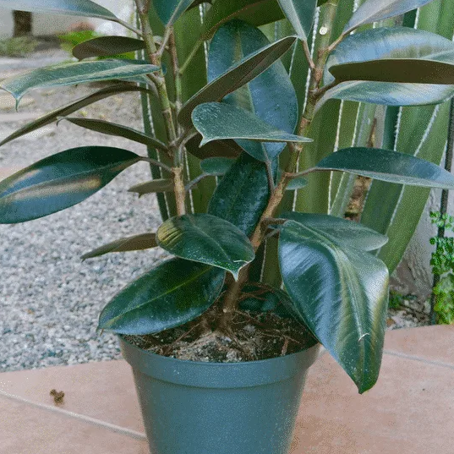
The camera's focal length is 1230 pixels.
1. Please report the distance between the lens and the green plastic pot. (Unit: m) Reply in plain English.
About 1.64 meters.
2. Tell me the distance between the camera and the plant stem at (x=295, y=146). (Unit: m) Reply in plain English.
About 1.60 meters from the camera.
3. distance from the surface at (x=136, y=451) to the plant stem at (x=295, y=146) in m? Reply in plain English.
About 0.54 meters, straight-line.
